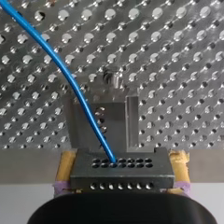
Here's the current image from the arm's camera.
Looking through the camera, the point at column 136, row 32 is about 249 mm away.
For the point at column 102, row 61 versus the point at column 218, row 189, closer to the camera is the point at column 102, row 61.
Seen from the camera, the point at column 27, row 69 lies at a depth of 276 mm.
From the point at column 27, row 69 to the point at column 218, row 189 it is 295 mm.
The distance between the lens and the point at column 200, row 73 is 269 mm.
The segment joining the point at column 200, row 73 and the point at column 127, row 42 has a length of 77 mm.
Given the point at column 183, row 143 and the point at column 127, row 42, the farther one from the lens is the point at column 183, row 143.
As the crow flies, the point at column 102, row 61 to the point at column 183, row 143 is 136 mm.
